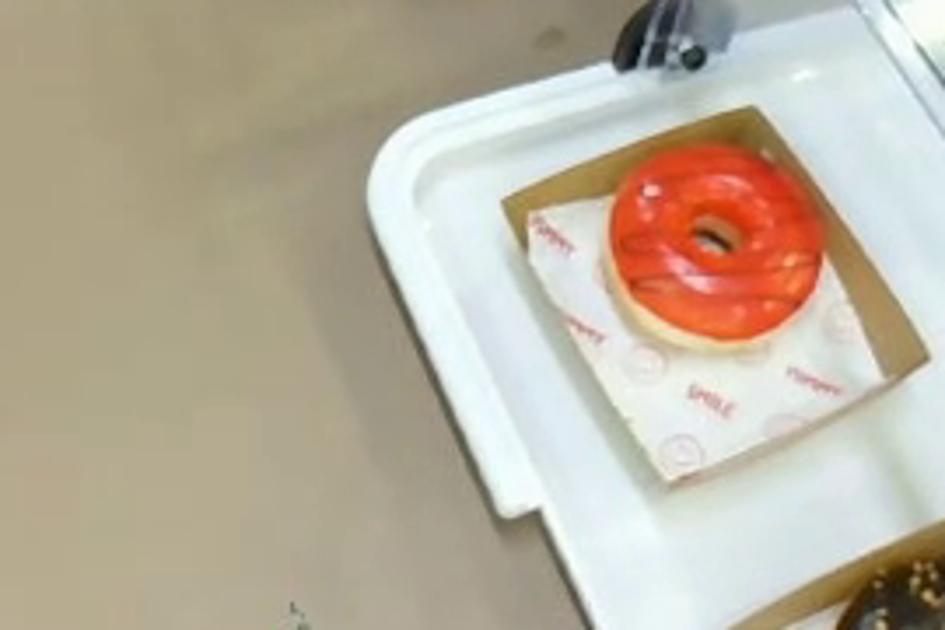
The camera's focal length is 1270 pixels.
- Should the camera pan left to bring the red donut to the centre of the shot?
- No
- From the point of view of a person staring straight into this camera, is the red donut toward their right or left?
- Left
